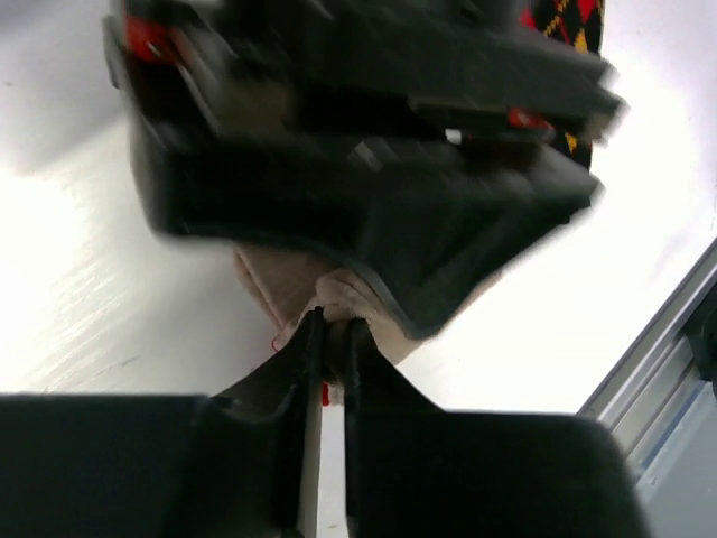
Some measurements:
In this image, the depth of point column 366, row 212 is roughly 79 millimeters.
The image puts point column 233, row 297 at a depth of 161 millimeters.
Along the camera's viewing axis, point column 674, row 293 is 295 millimeters out.
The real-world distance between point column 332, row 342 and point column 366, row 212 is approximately 51 millimeters.
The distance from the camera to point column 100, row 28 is 134 millimeters.
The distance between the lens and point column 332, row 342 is 119 millimeters.
